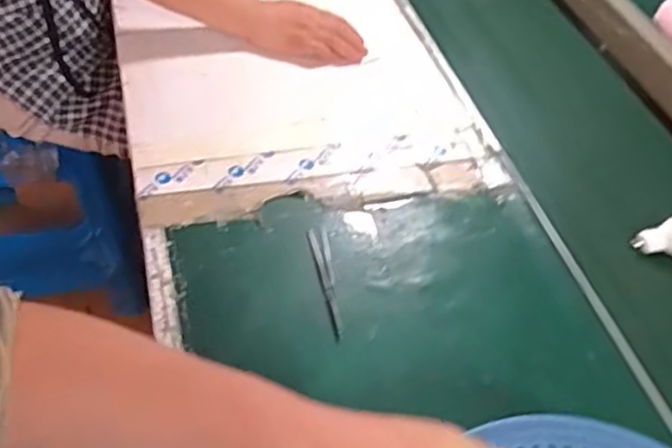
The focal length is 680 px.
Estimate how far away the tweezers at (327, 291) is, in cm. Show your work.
Edge pixels: (311, 228), (340, 339)
True size across the view ~ 11.0 cm
Size in pixels = sqrt((340 - 311)**2 + (339 - 228)**2) = 115 px
Depth = focal length * true size / size in pixels = 680 * 11.0 / 115 = 65.0 cm
